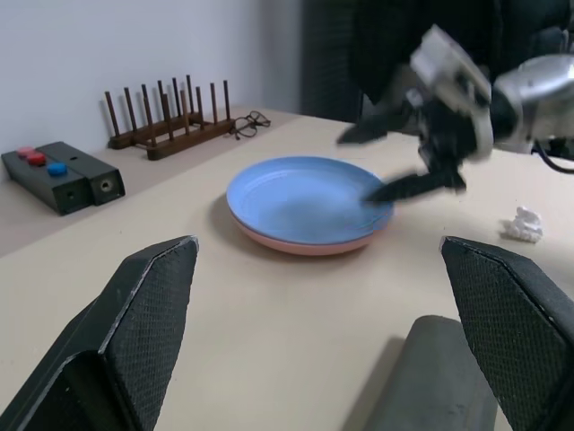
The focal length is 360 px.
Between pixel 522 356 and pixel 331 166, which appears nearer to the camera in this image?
pixel 522 356

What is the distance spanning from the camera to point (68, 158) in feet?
1.61

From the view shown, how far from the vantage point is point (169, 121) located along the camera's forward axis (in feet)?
2.24

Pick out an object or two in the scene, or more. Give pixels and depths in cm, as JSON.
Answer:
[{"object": "pink plate", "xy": [303, 250], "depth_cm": 33.9}]

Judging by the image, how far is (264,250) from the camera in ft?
1.20

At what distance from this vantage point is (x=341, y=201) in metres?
0.44

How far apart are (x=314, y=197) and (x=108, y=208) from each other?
0.26 m

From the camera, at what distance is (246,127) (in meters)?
0.73

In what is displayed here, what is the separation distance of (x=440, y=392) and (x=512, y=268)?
0.16m

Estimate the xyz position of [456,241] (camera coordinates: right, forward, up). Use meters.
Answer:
(0.045, 0.095, -0.006)

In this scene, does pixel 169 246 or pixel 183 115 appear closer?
pixel 169 246

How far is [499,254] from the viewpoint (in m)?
0.08

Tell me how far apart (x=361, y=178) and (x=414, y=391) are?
0.983 ft

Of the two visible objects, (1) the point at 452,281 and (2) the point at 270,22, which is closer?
(1) the point at 452,281

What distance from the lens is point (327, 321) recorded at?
0.929 feet

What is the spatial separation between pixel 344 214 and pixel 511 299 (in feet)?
1.14

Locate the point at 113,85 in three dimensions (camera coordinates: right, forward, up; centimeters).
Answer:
(-30.9, 61.3, 23.6)

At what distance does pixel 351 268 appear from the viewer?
0.34 metres
